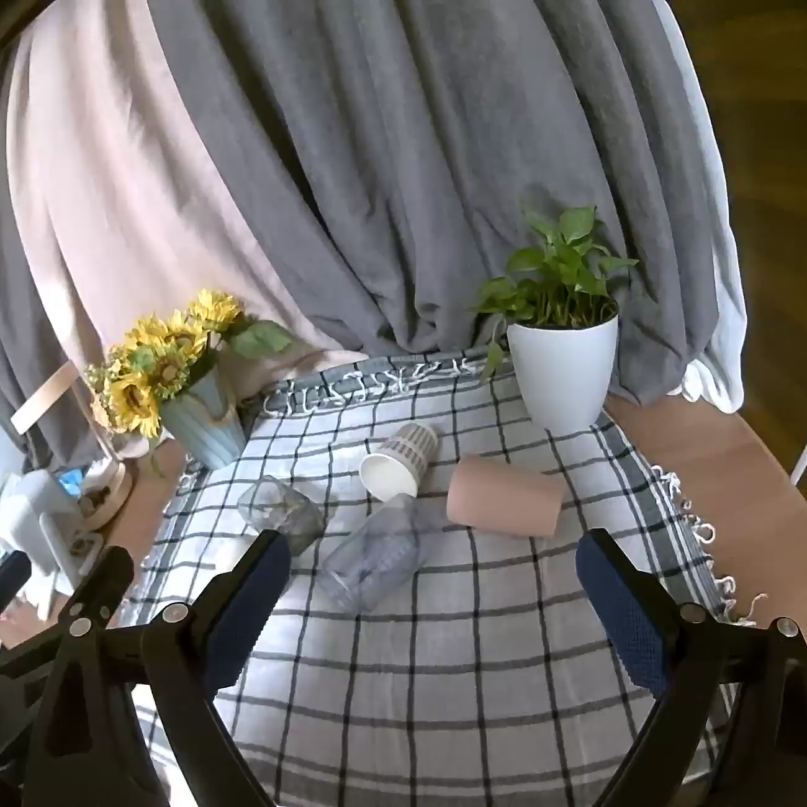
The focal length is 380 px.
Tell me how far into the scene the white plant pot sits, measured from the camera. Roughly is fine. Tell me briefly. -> It's roughly 407 millimetres from the lens.
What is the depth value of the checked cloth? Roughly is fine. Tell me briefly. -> Roughly 260 millimetres from the viewpoint.
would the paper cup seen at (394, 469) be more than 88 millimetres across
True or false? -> false
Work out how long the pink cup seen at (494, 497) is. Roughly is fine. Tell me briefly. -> It's 106 millimetres long.
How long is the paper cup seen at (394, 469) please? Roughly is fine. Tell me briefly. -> I'd put the paper cup seen at (394, 469) at 108 millimetres.
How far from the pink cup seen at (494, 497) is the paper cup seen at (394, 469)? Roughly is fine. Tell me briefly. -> Best guess: 118 millimetres.
